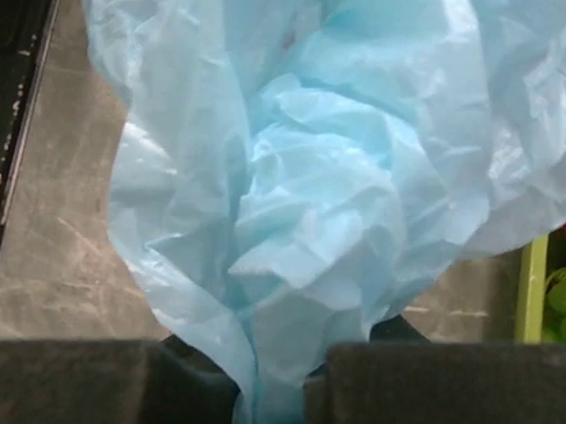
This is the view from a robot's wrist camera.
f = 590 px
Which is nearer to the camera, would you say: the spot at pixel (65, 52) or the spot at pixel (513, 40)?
the spot at pixel (513, 40)
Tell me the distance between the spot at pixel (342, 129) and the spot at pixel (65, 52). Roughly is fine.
38 centimetres
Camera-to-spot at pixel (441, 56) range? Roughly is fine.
9 centimetres
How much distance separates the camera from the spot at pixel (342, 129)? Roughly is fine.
9 centimetres
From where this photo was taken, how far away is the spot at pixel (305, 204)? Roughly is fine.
8 centimetres
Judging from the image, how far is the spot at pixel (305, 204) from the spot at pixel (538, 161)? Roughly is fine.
4 centimetres
